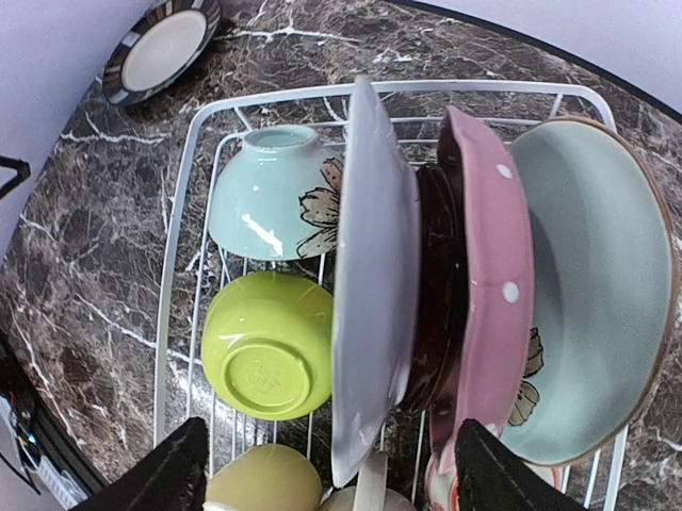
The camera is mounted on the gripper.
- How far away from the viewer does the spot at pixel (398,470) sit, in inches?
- About 10.8 inches
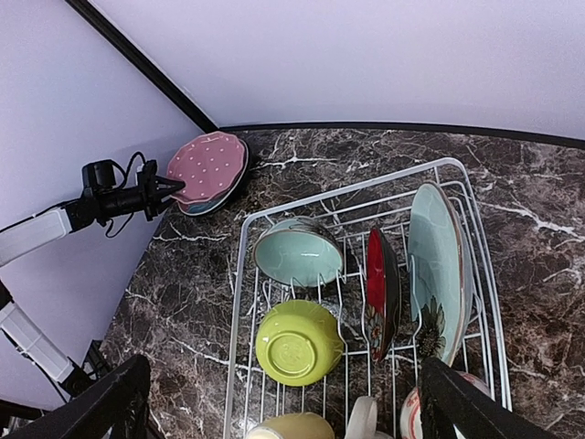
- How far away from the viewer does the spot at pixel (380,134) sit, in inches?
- About 21.6 inches
